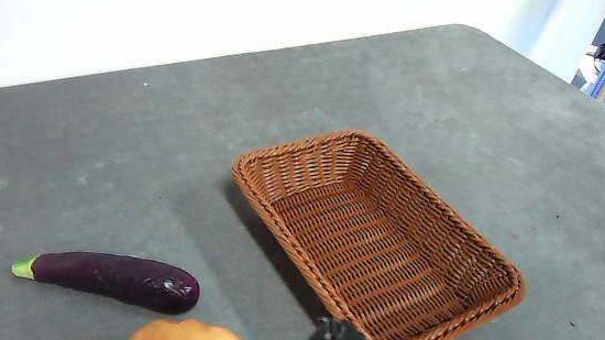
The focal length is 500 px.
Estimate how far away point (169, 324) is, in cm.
39.9
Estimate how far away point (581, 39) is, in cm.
161.5
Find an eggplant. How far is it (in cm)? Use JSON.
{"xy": [112, 278], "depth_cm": 44.8}
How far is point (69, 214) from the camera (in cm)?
53.9
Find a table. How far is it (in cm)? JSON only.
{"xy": [108, 146], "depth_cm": 62.9}
